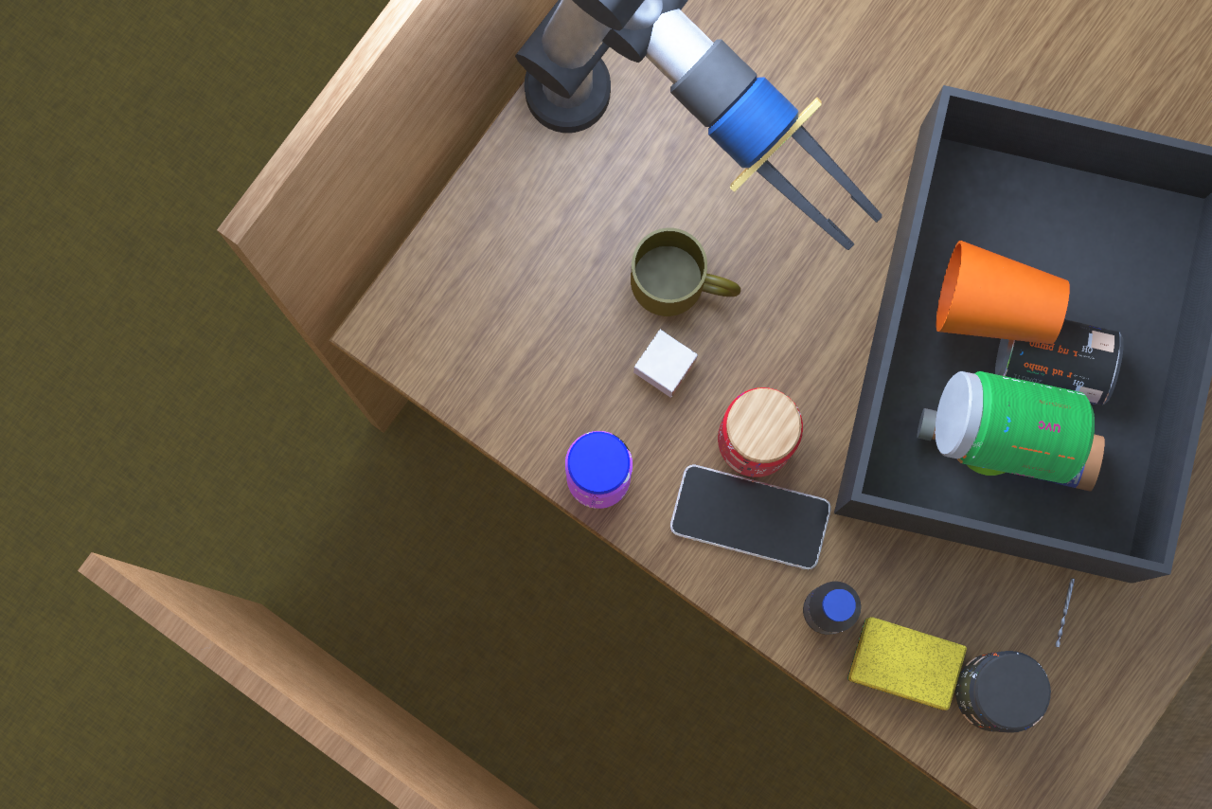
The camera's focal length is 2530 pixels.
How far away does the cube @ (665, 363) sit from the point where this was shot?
2.47 m.
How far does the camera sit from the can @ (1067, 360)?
2.44 m.
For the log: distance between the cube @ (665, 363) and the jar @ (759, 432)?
0.14 m.
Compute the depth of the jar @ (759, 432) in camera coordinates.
2.38 m.
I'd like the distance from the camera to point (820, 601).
2.38 m.
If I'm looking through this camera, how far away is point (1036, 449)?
2.30 m.
